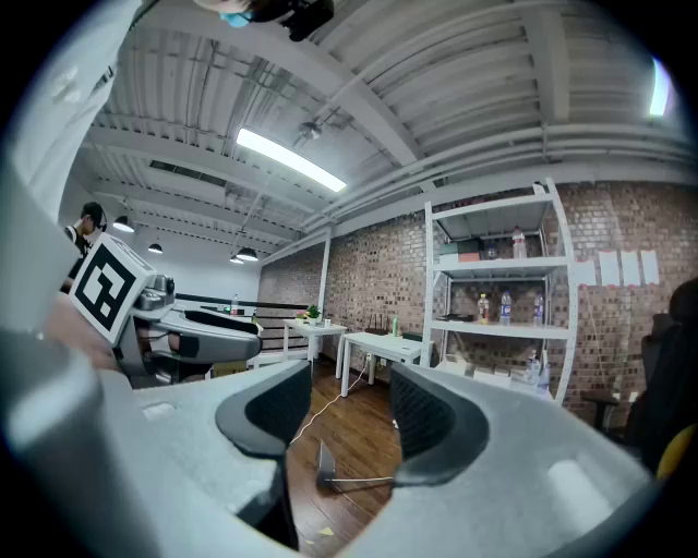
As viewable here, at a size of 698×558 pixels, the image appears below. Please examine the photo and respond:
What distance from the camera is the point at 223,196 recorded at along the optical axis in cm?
209.7

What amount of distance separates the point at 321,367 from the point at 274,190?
2844 millimetres

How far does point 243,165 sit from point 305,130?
1466 mm

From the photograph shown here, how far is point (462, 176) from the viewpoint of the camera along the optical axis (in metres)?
1.599

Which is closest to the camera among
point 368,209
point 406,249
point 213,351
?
point 213,351

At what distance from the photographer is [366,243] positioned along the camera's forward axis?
251.5 cm

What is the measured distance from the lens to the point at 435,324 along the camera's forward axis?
1.067m

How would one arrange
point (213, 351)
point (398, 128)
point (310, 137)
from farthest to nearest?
point (398, 128) → point (310, 137) → point (213, 351)

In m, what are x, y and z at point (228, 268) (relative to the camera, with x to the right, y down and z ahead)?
(-4.378, -0.329, 4.941)

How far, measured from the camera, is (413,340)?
160.9cm

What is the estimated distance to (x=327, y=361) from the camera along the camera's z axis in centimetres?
262.1

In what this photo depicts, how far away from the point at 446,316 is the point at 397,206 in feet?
5.450

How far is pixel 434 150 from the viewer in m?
1.615

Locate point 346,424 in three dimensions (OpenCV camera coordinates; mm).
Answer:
(-65, 1297, 1168)

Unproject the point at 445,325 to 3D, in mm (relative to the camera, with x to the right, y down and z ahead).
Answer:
(628, 324, 1016)

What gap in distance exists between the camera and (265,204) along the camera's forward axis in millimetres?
2828

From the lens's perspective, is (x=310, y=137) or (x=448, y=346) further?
(x=448, y=346)

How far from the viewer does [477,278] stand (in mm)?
1360

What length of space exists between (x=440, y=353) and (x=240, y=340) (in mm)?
1880

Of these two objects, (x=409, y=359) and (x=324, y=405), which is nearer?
(x=409, y=359)

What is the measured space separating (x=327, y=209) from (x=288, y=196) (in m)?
0.695

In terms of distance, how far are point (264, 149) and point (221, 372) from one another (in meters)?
2.362

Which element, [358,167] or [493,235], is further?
[358,167]
